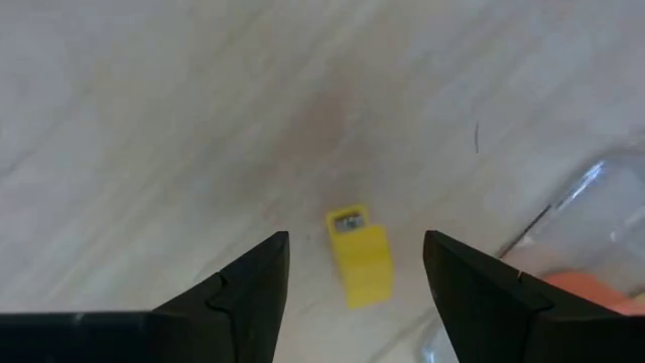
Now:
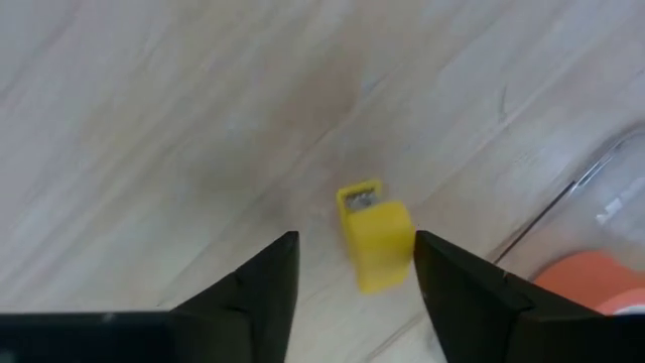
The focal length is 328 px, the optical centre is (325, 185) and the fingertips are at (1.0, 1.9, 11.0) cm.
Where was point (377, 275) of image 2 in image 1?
[364, 291]
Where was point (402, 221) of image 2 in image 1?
[385, 243]
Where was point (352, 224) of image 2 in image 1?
[340, 244]
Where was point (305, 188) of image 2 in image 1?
[297, 212]
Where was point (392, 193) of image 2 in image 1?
[376, 217]
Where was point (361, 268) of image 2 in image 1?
[349, 284]
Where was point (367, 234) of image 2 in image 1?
[354, 253]
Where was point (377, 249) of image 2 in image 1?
[364, 267]
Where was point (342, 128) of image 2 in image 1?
[329, 160]
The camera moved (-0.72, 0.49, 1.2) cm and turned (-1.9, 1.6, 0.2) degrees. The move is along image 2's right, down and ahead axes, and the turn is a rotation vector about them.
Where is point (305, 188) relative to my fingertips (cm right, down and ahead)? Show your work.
Match in image 1: (297, 212)
Lens distortion: small
With the camera's turn undone = (297, 212) rotated by (1.9, -1.6, -0.2) degrees = (288, 201)
Parallax in x = 288 - 305 = -17 px
Pixels from centre = 288 - 325 = -37 px
Depth = (focal length * move right - pixels from centre * move ahead) / parallax = (328 * (-0.72) - (-37) * 1.2) / (-17) = (-236.16 - (-44.4)) / (-17) = -191.76 / (-17) = 11.3 cm
Right of the camera = (x - centre x) * depth / focal length = (305 - 325) * 11.3 / 328 = -0.7 cm
Down from the camera = (y - centre y) * depth / focal length = (188 - 185) * 11.3 / 328 = 0.1 cm
Offset = (right, down, depth) - fingertips = (-0.7, 0.1, 11.3) - (1.0, 1.9, 11.0) = (-1.7, -1.8, 0.3) cm
Would closing now pinch that exact spot? maybe
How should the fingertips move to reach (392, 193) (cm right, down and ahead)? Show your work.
Match in image 1: (376, 217)
Lens distortion: small
With the camera's turn undone = (376, 217) rotated by (1.9, -1.6, -0.2) degrees = (367, 206)
Parallax in x = 367 - 392 = -25 px
Pixels from centre = 367 - 325 = 42 px
Depth = (focal length * move right - pixels from centre * move ahead) / parallax = (328 * (-0.72) - 42 * 1.2) / (-25) = (-236.16 - 50.4) / (-25) = -286.56 / (-25) = 11.5 cm
Right of the camera = (x - centre x) * depth / focal length = (392 - 325) * 11.5 / 328 = 2.3 cm
Down from the camera = (y - centre y) * depth / focal length = (193 - 185) * 11.5 / 328 = 0.3 cm
Offset = (right, down, depth) - fingertips = (2.3, 0.3, 11.5) - (1.0, 1.9, 11.0) = (1.3, -1.6, 0.5) cm
Would closing now pinch that exact spot? maybe
